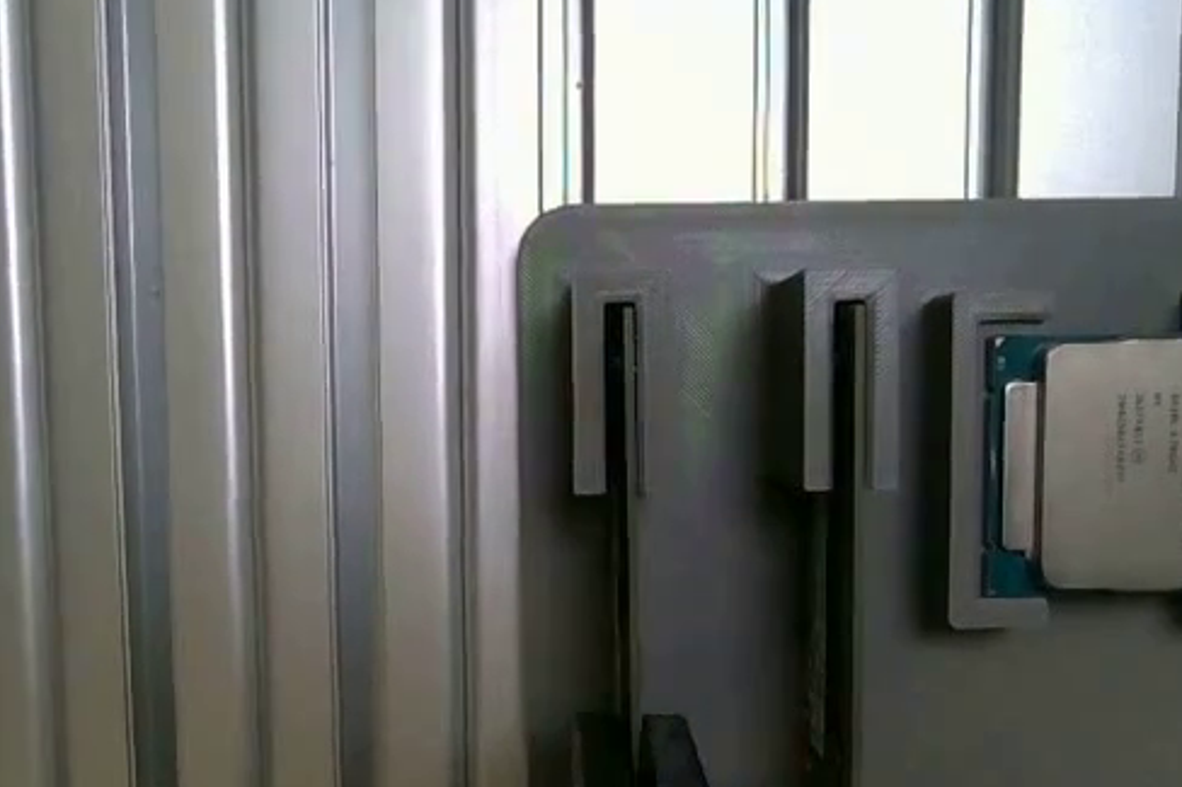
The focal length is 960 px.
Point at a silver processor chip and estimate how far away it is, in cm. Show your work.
Pixel: (1151, 422)
Opposite edges: (1150, 590), (1155, 341)
Span in the image = √((1155 − 1150)² + (590 − 341)²) = 249 px
Physical span ≈ 4.2 cm
Depth = focal length × physical span ÷ span in the image = 960 × 4.2 ÷ 249 = 16.2 cm
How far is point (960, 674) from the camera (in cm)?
17.5
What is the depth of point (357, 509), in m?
0.182
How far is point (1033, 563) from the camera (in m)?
0.162
